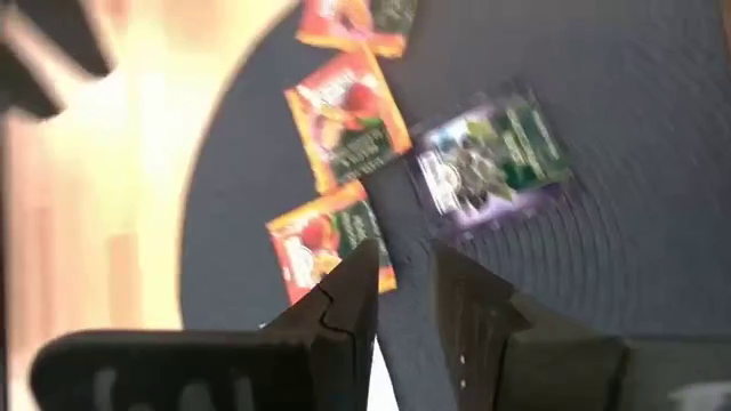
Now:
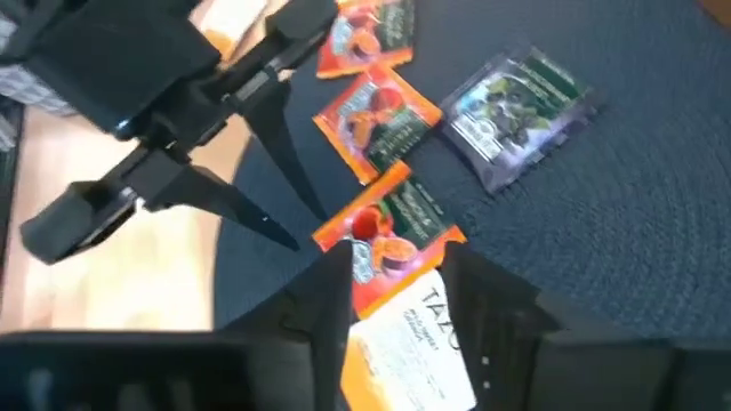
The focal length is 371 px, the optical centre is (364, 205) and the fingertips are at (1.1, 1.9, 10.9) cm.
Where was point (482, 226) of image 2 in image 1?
[416, 272]
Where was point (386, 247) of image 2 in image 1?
[327, 263]
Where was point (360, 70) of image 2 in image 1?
[344, 47]
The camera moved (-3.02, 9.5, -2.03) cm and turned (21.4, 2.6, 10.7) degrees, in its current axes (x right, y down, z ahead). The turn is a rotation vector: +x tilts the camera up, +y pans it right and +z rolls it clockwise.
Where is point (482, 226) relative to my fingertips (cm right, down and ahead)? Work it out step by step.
Same point in image 1: (416, 272)
Lens distortion: small
With the camera's turn undone = (416, 272) rotated by (-21.4, -2.6, -10.7) degrees = (433, 420)
Shift in y = 420 - 226 = 194 px
Pixels from centre = 420 - 205 = 215 px
Depth = (focal length * move down - pixels from centre * move ahead) / shift = (371 * 9.5 - 215 * (-2.03)) / 194 = (3524.5 - (-436.45)) / 194 = 3960.95 / 194 = 20.4 cm
Right of the camera = (x - centre x) * depth / focal length = (482 - 364) * 20.4 / 371 = 6.5 cm
Down from the camera = (y - centre y) * depth / focal length = (226 - 205) * 20.4 / 371 = 1.2 cm
From the fingertips = (right, down, depth) - fingertips = (6.5, 1.2, 20.4) - (1.1, 1.9, 10.9) = (5.4, -0.7, 9.5) cm
Between the fingers? no
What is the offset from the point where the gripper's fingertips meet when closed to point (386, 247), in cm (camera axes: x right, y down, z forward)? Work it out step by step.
Same point in image 1: (327, 263)
Lens distortion: small
With the camera's turn undone = (327, 263) rotated by (-21.4, -2.6, -10.7) degrees = (331, 431)
Shift in y = 431 - 247 = 184 px
Pixels from centre = 431 - 205 = 226 px
Depth = (focal length * move down - pixels from centre * move ahead) / shift = (371 * 9.5 - 226 * (-2.03)) / 184 = (3524.5 - (-458.78)) / 184 = 3983.28 / 184 = 21.6 cm
Right of the camera = (x - centre x) * depth / focal length = (386 - 364) * 21.6 / 371 = 1.3 cm
Down from the camera = (y - centre y) * depth / focal length = (247 - 205) * 21.6 / 371 = 2.4 cm
From the fingertips = (right, down, depth) - fingertips = (1.3, 2.4, 21.6) - (1.1, 1.9, 10.9) = (0.2, 0.5, 10.7) cm
Between the fingers? no
